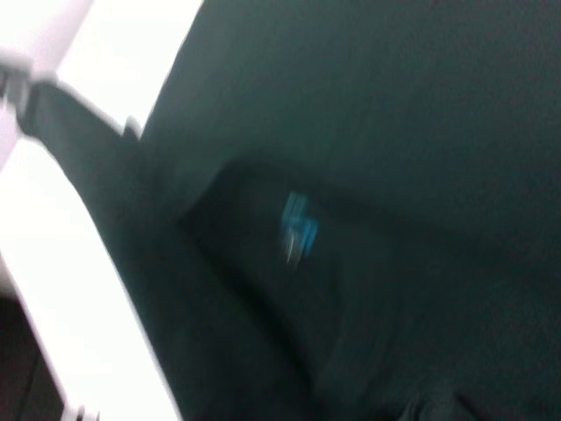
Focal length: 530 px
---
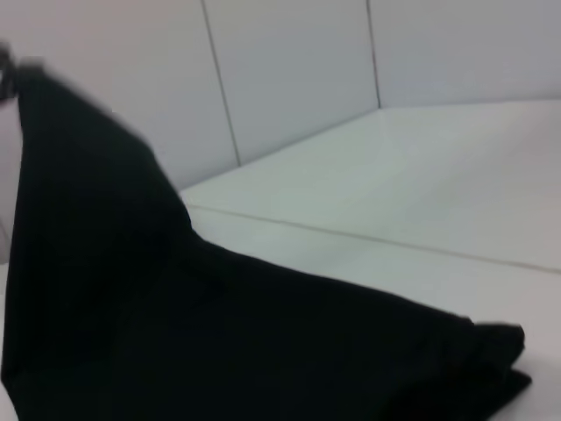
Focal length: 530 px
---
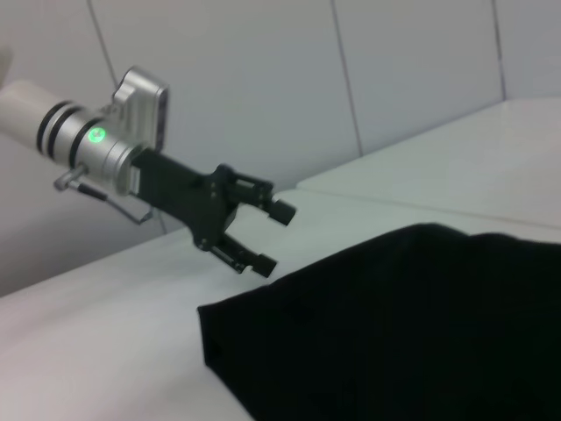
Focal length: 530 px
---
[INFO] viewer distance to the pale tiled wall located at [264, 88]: 0.88 m.
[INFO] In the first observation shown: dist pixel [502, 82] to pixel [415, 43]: 0.07 m.
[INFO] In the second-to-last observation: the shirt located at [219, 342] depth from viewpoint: 0.38 m.
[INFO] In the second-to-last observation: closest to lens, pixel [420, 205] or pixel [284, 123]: Pixel [420, 205].
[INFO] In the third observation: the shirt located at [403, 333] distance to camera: 0.38 m.
